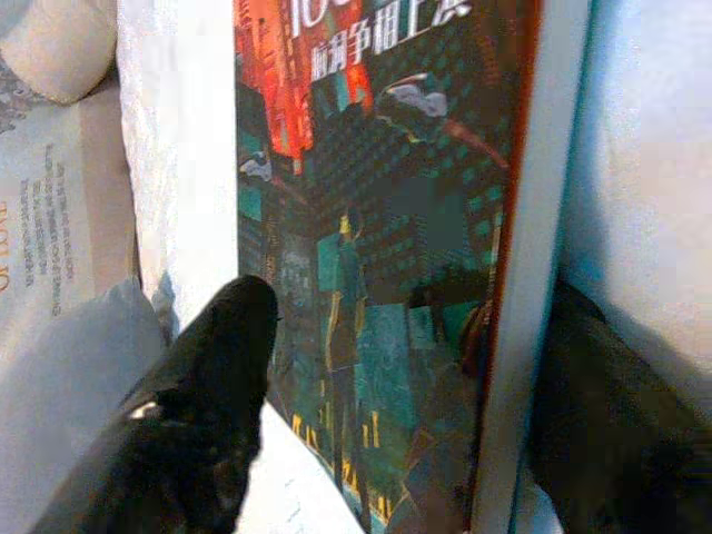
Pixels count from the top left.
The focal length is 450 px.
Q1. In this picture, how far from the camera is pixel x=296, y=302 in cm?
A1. 17 cm

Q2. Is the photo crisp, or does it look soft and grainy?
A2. It looks soft and grainy, with fine details blurred.

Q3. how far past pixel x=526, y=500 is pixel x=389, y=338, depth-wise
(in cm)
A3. 3 cm

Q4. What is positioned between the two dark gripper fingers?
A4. A book with an illustrated cover is between the two dark gripper fingers.

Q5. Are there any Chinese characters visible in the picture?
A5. Yes, there are.

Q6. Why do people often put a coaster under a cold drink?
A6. A coaster catches the moisture that drips off the glass and keeps it from marking the table.

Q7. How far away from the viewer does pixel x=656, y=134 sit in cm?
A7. 7 cm

